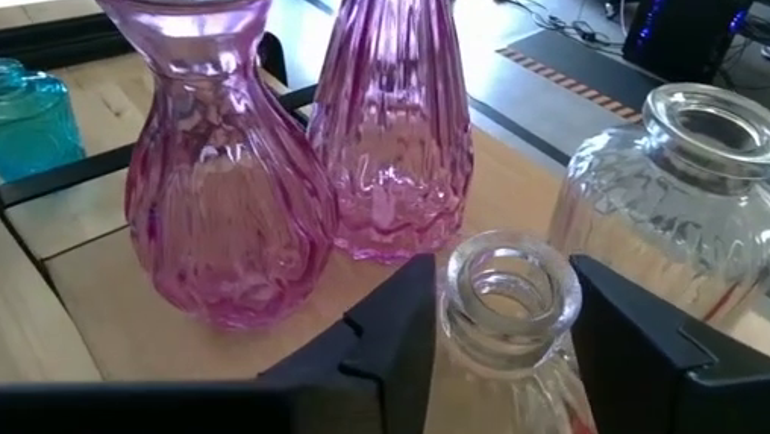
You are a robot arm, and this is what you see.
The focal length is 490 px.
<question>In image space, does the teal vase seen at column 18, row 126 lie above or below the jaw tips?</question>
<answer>above</answer>
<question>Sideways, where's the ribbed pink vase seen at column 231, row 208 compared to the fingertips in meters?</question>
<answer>0.072 left</answer>
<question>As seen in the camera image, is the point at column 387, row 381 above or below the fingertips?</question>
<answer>below</answer>
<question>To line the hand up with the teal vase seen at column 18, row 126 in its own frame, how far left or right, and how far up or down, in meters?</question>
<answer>0.324 left, 0.023 down</answer>
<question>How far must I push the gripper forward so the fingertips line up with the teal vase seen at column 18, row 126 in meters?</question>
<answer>0.246</answer>
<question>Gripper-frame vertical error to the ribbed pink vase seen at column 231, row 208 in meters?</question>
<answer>0.004 up</answer>
